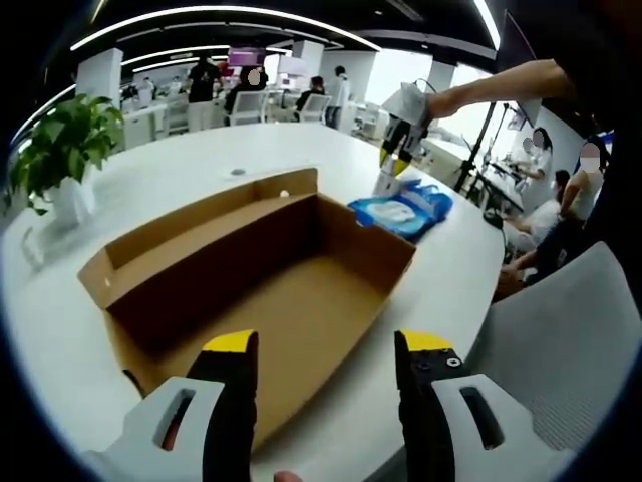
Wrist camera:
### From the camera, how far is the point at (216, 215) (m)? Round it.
0.32 m

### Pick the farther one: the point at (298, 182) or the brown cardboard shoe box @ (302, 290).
the point at (298, 182)

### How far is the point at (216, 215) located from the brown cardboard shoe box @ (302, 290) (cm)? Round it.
19 cm

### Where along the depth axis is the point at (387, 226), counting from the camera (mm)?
343 mm

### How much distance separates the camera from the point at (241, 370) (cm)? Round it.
7 cm

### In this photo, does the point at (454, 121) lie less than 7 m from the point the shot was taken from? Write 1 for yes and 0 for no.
1

